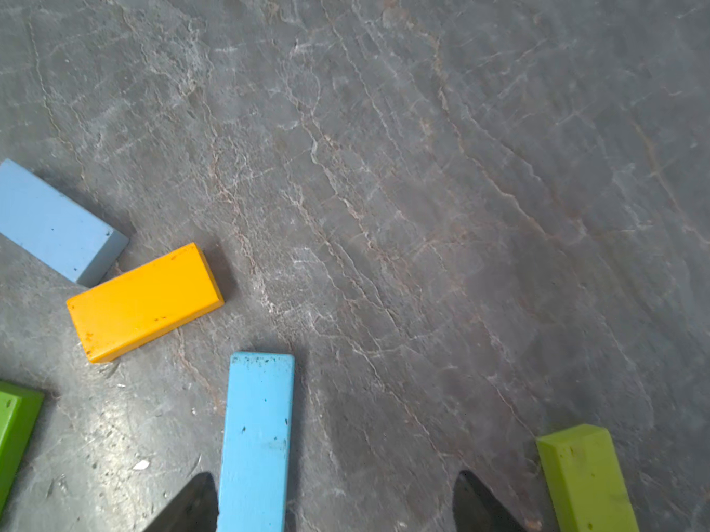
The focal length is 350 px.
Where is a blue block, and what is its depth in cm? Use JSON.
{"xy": [16, 202], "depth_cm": 15.9}
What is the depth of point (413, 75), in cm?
20.6
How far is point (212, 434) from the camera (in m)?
0.17
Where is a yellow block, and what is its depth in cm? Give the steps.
Pixel: (165, 293)
Edges: (129, 271), (159, 336)
Size in pixels = sqrt((159 - 129)**2 + (336 - 271)**2) = 72 px
True size ~ 3.1 cm
Depth = focal length * true size / size in pixels = 350 * 3.1 / 72 = 15.1 cm
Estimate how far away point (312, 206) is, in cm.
18.8
